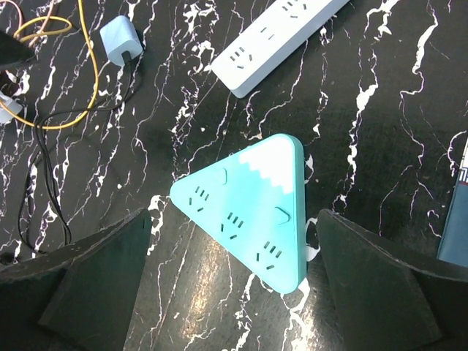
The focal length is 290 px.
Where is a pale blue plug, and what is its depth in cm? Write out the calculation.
Position in the image: (119, 36)
Opposite edges: (104, 47), (136, 34)
Size in the image = sqrt((136 - 104)**2 + (47 - 34)**2) = 35 px
Actual size ~ 4.3 cm
Depth = focal length * actual size / size in the image = 290 * 4.3 / 35 = 35.6 cm
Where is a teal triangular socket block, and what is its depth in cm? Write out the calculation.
Position in the image: (246, 200)
Opposite edges: (225, 247), (303, 156)
Size in the image = sqrt((303 - 225)**2 + (247 - 156)**2) = 120 px
Actual size ~ 10.8 cm
Depth = focal length * actual size / size in the image = 290 * 10.8 / 120 = 26.1 cm
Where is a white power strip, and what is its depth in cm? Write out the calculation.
Position in the image: (288, 22)
Opposite edges: (261, 14), (294, 51)
Size in the image = sqrt((294 - 261)**2 + (51 - 14)**2) = 50 px
Actual size ~ 4.9 cm
Depth = focal length * actual size / size in the image = 290 * 4.9 / 50 = 28.4 cm
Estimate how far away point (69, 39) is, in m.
0.418
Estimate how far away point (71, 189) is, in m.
0.373
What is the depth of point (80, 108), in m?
0.389
